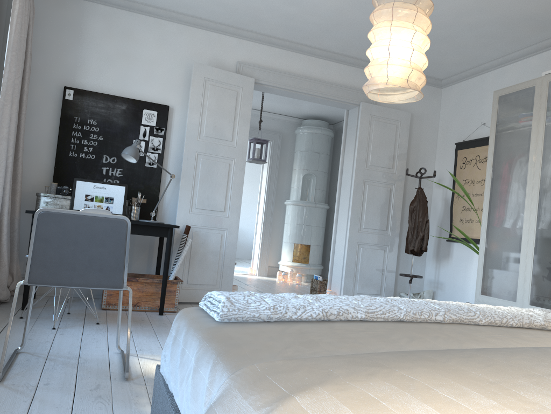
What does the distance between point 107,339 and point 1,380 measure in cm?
90

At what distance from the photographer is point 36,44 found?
431 centimetres

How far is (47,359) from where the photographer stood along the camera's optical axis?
2.52 m

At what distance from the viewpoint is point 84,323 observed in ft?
11.2

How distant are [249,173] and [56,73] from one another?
8.08 metres

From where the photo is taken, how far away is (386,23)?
2478 millimetres

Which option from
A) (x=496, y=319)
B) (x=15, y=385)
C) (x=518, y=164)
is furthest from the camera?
(x=518, y=164)

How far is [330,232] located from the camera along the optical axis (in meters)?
8.45

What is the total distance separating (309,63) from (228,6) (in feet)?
3.90

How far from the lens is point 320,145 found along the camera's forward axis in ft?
26.3

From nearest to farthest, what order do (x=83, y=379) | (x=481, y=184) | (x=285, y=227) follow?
1. (x=83, y=379)
2. (x=481, y=184)
3. (x=285, y=227)

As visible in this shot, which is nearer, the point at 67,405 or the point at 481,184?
the point at 67,405

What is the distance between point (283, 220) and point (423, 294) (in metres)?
3.38

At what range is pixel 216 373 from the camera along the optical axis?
0.97 metres

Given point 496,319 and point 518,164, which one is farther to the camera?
point 518,164

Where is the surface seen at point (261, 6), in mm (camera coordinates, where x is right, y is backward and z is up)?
(-130, -4349, 1907)

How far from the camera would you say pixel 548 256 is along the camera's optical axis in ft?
17.9

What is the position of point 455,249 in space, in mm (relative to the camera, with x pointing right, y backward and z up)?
(2017, -5347, -375)

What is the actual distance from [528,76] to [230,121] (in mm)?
2958

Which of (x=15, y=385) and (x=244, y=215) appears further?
(x=244, y=215)

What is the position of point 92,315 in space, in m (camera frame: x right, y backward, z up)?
(-1.43, -3.73, -0.77)

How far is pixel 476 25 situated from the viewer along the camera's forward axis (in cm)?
429

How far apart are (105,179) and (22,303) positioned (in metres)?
1.35
